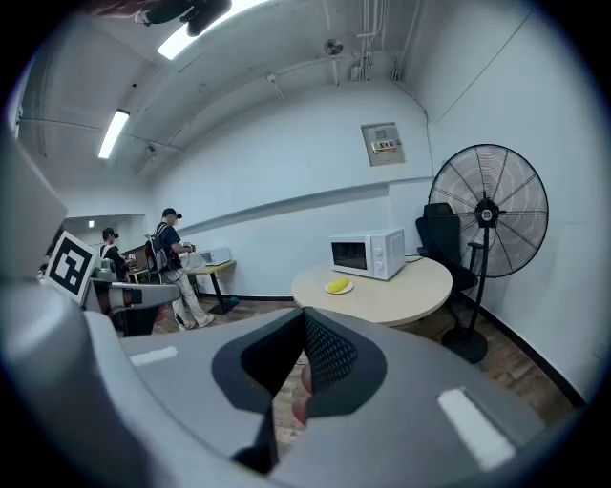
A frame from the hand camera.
> Depth-wise, pixel 298,295 or pixel 213,251: which comes first?
A: pixel 298,295 B: pixel 213,251
A
> I'd like the distance from the camera to pixel 333,167.
A: 1.60 meters B: 3.11 meters C: 6.04 meters D: 11.76 meters
A
> Is pixel 230,307 or pixel 339,292 the nearer one?
A: pixel 339,292 B: pixel 230,307
A
> Give the depth of pixel 387,212 relative to the camera.
A: 2.59 meters B: 1.65 meters C: 4.08 meters
B
> Pixel 259,132 is how far from the camera?
A: 3.75 meters B: 1.73 meters
B
